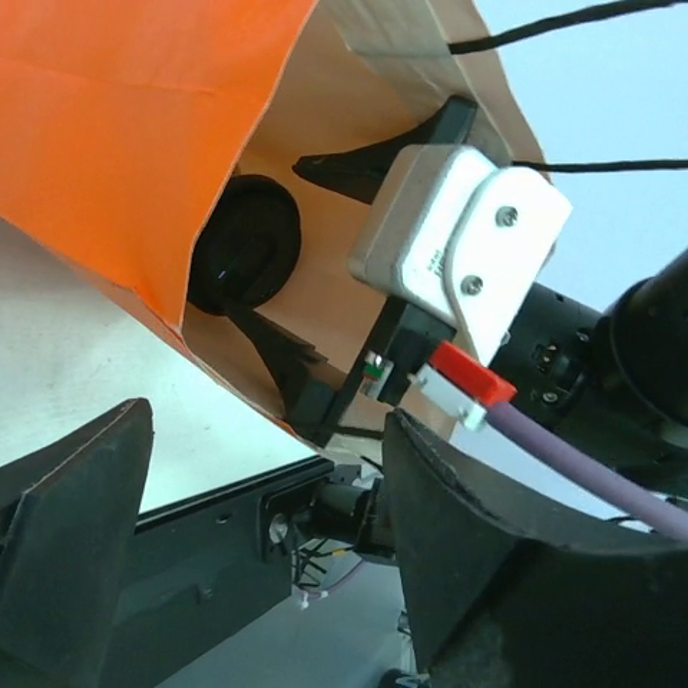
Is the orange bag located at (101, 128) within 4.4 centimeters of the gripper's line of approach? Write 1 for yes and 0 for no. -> 0
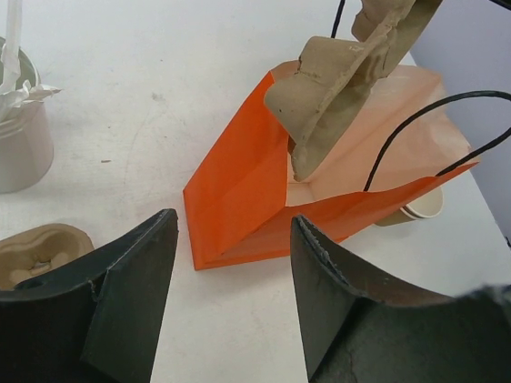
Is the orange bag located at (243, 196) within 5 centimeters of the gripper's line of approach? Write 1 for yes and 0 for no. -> 0
